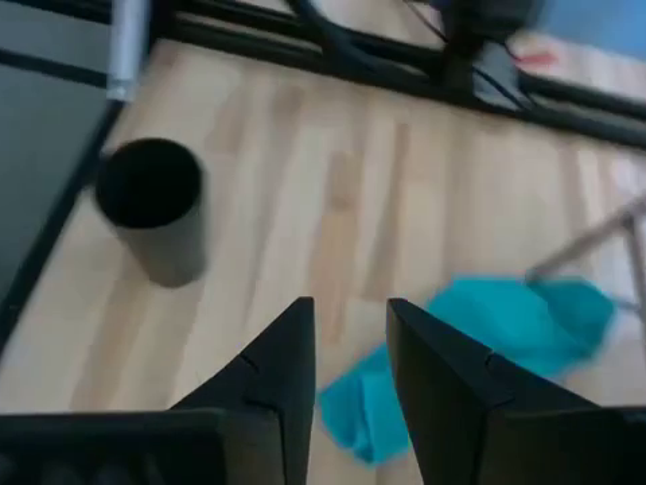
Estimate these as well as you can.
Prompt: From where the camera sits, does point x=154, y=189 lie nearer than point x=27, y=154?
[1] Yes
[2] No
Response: [1] Yes

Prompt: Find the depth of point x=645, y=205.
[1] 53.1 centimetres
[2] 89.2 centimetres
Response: [1] 53.1 centimetres

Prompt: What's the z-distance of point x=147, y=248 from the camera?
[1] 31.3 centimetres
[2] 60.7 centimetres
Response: [1] 31.3 centimetres

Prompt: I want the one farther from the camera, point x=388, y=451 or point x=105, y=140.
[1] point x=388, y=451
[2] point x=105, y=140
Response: [2] point x=105, y=140

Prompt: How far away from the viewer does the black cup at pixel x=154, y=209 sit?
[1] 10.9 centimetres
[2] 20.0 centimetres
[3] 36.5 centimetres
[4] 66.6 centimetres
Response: [3] 36.5 centimetres

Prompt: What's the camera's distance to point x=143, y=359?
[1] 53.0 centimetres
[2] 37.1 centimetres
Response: [2] 37.1 centimetres

